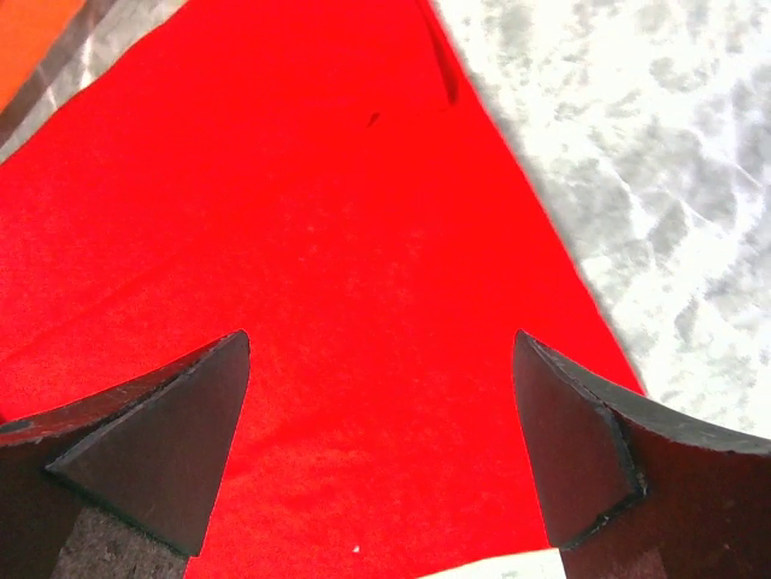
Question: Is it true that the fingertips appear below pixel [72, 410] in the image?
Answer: No.

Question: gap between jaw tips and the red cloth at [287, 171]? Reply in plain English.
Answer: The gap is 13.2 cm.

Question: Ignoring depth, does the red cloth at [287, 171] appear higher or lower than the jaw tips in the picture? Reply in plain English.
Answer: In the picture, the red cloth at [287, 171] appears higher than the jaw tips.

